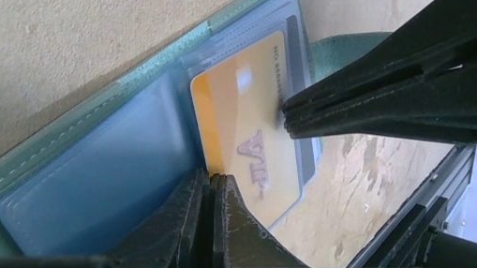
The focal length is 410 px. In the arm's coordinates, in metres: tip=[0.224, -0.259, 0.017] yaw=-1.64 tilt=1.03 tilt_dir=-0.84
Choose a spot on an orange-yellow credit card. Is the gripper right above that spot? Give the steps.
Orange-yellow credit card: at (239, 90)
Going straight down, the gripper lands at: (189, 173)
Offset right in the image ≈ 0.018 m
Offset up in the image ≈ 0.031 m
Image right, in the arm's axes = (cos(yaw), sin(yaw)) = (cos(-1.64), sin(-1.64)) = (-0.069, -0.998)
Image up, in the arm's axes = (-sin(yaw), cos(yaw)) = (0.998, -0.069)
Move = offset right × image right + offset up × image up = 0.018 × (-0.069, -0.998) + 0.031 × (0.998, -0.069) = (0.030, -0.020) m
Goal = tip + move = (0.224, -0.259) + (0.030, -0.020) = (0.254, -0.279) m
Length of the move = √(0.030² + (-0.020)²) = 0.036 m
Lined up (within 0.02 m)? 0.036 ≥ 0.02, so no
